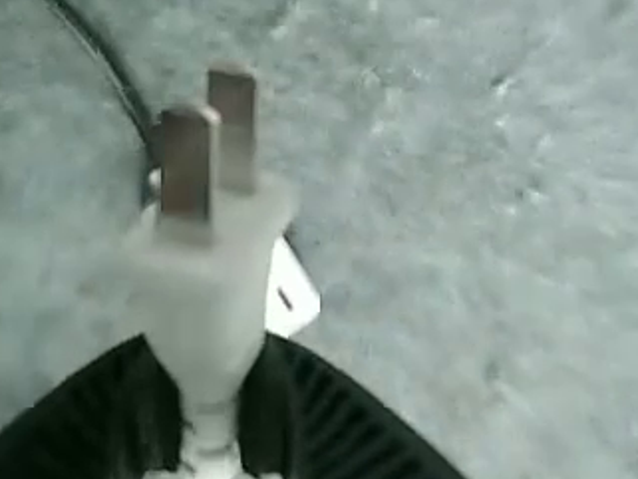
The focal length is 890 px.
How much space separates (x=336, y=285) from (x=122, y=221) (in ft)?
0.209

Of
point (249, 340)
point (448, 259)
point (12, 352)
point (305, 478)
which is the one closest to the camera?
point (305, 478)

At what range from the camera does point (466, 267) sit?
0.878 feet

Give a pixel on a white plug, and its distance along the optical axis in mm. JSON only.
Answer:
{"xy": [201, 275], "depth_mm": 119}

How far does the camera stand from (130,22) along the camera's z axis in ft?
0.800

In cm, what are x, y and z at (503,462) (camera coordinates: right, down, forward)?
(5.4, 6.5, 27.2)

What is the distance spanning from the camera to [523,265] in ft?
0.891

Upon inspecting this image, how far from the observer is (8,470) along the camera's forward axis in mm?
97

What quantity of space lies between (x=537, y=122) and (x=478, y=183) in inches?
1.05

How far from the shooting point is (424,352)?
0.265 meters

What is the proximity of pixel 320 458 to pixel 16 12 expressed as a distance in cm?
17.8

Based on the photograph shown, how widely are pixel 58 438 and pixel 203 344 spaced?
25mm

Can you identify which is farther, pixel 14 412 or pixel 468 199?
pixel 468 199

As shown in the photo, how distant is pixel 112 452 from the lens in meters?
0.104

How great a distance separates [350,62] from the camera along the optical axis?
10.15 inches

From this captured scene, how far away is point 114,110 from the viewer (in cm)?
24.4

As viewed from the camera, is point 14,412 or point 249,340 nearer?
point 249,340

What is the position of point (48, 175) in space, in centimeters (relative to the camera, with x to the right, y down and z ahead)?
(-7.4, -1.7, 24.1)
